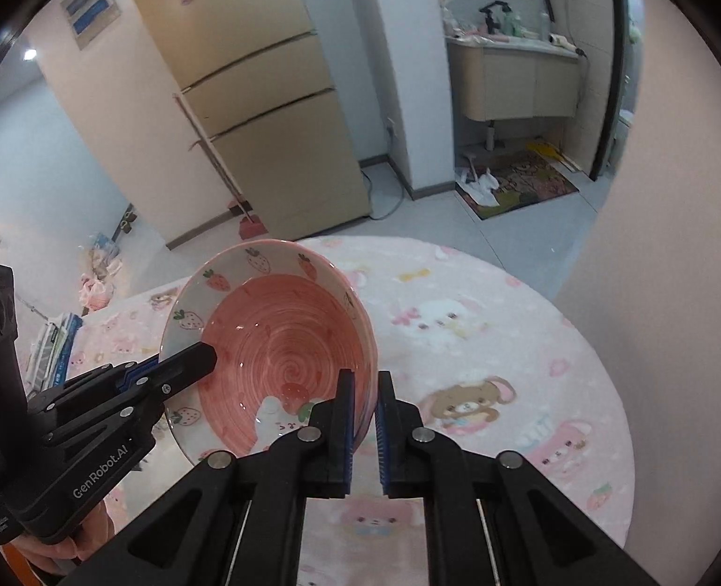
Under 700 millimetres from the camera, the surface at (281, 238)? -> no
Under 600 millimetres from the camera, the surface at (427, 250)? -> yes
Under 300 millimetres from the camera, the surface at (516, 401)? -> yes
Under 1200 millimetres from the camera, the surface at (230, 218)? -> no
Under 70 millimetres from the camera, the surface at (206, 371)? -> no
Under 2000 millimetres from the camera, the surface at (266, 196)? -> yes
